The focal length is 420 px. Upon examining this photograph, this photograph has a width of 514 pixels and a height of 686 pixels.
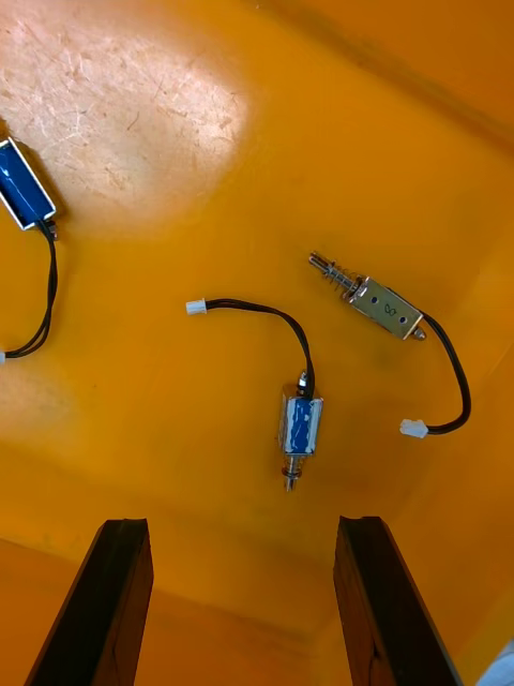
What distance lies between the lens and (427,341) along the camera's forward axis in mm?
193

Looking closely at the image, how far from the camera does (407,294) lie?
0.187 meters

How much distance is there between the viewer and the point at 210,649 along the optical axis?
21.4 cm

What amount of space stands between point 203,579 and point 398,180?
0.221 metres

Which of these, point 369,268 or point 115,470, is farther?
point 115,470

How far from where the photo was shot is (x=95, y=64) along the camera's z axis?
0.157m

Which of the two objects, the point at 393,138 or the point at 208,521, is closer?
the point at 393,138

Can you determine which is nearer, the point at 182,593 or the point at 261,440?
the point at 261,440

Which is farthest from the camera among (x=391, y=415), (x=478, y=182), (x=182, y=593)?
(x=182, y=593)

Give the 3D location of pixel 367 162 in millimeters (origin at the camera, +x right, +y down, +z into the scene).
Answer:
(50, -70, 171)

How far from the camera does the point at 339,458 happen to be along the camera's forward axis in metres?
0.209

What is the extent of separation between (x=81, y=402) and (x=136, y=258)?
0.072 meters

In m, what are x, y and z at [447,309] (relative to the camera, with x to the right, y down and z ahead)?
(0.091, -0.011, 0.190)

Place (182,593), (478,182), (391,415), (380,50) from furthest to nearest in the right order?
(182,593) → (391,415) → (478,182) → (380,50)

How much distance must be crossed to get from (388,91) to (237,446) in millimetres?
167

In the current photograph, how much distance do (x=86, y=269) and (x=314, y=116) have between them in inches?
4.42

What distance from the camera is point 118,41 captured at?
155 millimetres

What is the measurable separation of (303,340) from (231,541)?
0.385 ft

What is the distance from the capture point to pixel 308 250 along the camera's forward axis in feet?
0.590

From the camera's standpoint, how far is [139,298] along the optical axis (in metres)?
0.182

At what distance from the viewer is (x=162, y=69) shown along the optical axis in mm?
158

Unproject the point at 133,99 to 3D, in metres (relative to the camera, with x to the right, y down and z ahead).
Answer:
(-0.044, -0.090, 0.161)

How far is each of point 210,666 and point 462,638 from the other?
0.121 meters
